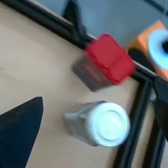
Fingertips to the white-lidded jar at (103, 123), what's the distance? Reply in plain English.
The straight-line distance between the gripper tips and the white-lidded jar at (103, 123) is 6.8 cm.
